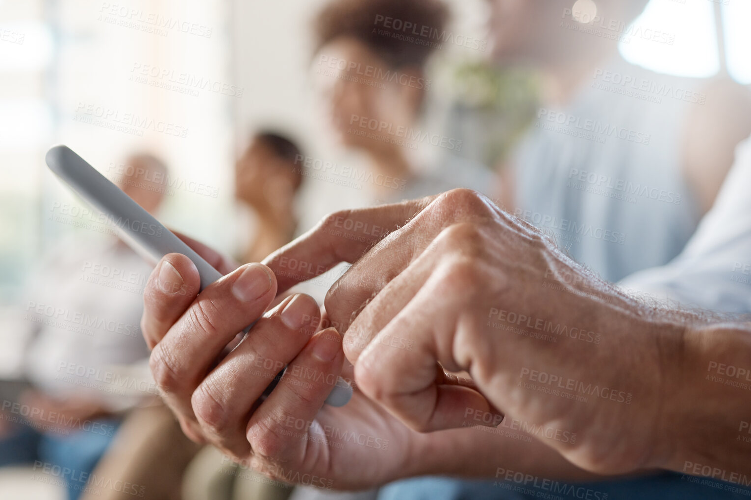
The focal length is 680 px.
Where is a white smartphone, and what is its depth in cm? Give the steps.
Position in the image: (142, 227)
Endpoints: (47, 151), (348, 400)
Size in pixels = sqrt((348 - 47)**2 + (400 - 151)**2) = 391 px
Physical size ~ 14.0 cm
Distance from the camera = focal length * physical size / size in pixels = 680 * 14.0 / 391 = 24.3 cm
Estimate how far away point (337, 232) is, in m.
0.273
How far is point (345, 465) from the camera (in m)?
0.307
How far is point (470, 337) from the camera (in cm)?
19.8
